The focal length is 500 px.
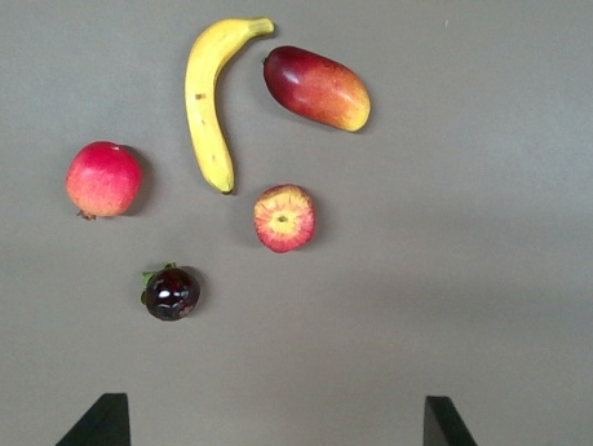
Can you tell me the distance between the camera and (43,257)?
594mm

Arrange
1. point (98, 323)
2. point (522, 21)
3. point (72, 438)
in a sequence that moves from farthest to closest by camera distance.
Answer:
point (98, 323) → point (522, 21) → point (72, 438)

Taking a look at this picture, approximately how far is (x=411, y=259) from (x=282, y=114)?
224 mm

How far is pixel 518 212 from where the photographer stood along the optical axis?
22.55 inches

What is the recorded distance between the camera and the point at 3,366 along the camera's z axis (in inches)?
24.17

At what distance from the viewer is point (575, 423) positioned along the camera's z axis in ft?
1.988

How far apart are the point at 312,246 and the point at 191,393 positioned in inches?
9.31

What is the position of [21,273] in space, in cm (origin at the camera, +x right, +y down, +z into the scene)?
(-32.7, 6.0, 59.7)

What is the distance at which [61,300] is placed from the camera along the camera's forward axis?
23.67 inches

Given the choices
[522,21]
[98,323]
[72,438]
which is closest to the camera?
[72,438]

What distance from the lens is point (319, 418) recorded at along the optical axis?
615 millimetres

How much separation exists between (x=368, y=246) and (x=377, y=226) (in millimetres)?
25

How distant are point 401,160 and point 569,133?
7.58 inches

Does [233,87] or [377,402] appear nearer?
[233,87]

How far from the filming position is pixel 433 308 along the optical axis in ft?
1.941

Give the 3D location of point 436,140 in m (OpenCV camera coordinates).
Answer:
(0.158, -0.094, 0.565)

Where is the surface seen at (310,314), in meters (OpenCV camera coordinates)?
(0.017, 0.110, 0.597)

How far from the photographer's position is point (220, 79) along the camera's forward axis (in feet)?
1.846

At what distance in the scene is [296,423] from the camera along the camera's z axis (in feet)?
2.022

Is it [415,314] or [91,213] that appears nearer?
[91,213]

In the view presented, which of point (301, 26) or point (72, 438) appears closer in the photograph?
point (72, 438)

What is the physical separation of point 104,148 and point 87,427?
1.458 ft

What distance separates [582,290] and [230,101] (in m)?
0.466
